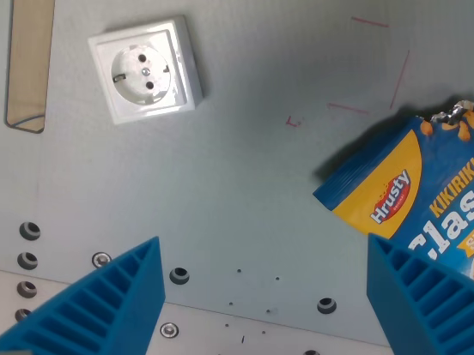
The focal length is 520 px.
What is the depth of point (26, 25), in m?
0.391
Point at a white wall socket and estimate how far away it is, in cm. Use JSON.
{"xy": [145, 71], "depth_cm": 37.1}
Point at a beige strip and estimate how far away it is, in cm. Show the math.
Pixel: (26, 64)
Edges: (8, 64), (49, 67)
Apparent size = √((49 - 8)² + (67 - 64)²) = 41 px
Physical size ≈ 3.1 cm
Distance = focal length · physical size / apparent size = 520 · 3.1 / 41 = 39.3 cm
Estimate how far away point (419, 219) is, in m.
0.420
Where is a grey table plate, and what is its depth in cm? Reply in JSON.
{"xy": [265, 164], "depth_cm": 43.8}
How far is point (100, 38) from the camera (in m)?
0.358
